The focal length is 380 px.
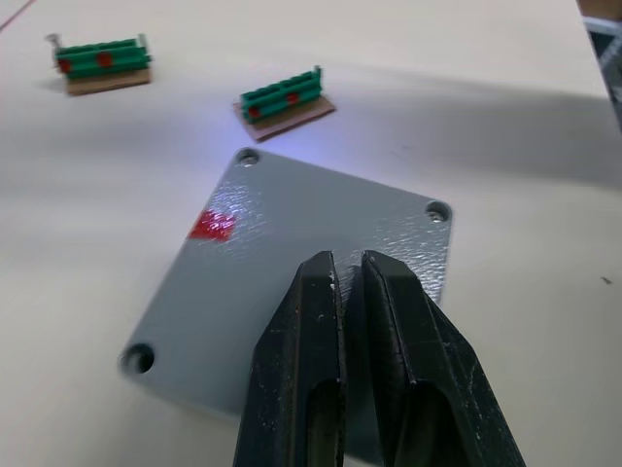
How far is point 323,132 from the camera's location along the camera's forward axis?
8.02 inches

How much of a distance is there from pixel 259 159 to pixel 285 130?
0.294 ft

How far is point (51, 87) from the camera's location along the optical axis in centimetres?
20.9

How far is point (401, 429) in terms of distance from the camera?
0.205 ft

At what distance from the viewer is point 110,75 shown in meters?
0.208

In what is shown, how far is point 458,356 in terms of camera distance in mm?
65

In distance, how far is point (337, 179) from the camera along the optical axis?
0.380ft

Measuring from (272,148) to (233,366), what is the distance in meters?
0.130

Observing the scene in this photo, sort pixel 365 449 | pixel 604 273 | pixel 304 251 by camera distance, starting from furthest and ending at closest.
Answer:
pixel 604 273, pixel 304 251, pixel 365 449

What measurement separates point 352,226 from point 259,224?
0.026 m

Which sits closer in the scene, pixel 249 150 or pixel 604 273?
pixel 249 150

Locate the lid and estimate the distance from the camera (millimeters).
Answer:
[248, 282], 100 millimeters

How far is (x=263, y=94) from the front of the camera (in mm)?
194

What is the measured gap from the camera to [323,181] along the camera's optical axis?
0.115 metres

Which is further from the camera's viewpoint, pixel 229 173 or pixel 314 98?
pixel 314 98

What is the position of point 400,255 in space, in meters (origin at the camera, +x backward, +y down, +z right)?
(-0.105, 0.006, 0.024)

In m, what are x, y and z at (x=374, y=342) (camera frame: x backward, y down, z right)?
(-0.077, 0.022, 0.013)

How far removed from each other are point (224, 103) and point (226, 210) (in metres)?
0.122
